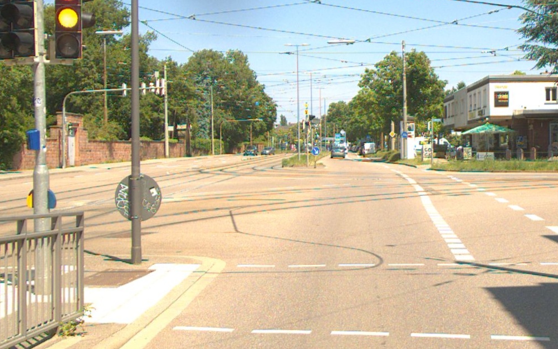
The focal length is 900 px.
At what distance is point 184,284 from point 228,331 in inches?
105

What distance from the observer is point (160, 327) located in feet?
26.3

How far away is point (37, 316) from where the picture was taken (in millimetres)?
7085

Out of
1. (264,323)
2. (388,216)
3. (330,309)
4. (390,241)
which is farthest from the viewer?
(388,216)

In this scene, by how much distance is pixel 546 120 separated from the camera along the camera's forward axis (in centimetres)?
7192

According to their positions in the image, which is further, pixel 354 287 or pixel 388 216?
pixel 388 216

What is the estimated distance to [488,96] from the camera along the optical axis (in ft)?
246

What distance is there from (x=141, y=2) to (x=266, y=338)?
229 inches

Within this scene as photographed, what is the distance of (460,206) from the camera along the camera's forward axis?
22059mm

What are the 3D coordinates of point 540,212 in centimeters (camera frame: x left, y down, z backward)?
(-584, 82, -1969)

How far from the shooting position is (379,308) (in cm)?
875

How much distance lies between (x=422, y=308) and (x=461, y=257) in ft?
12.4

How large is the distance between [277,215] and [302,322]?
474 inches

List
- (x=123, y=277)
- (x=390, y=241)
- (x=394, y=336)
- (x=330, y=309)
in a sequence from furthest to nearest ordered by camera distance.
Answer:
(x=390, y=241) > (x=123, y=277) > (x=330, y=309) > (x=394, y=336)

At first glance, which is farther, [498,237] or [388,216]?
[388,216]

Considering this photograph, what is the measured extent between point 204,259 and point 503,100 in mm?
66053

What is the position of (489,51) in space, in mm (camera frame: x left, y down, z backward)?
(-9143, -5093, -38409)

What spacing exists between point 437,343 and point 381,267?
439 centimetres

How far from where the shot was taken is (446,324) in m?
7.96

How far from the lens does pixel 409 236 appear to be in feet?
49.7

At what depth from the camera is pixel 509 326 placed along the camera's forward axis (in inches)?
308

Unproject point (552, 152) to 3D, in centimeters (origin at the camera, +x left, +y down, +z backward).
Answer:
(-1802, -137, -5783)

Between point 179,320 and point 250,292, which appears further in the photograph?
point 250,292
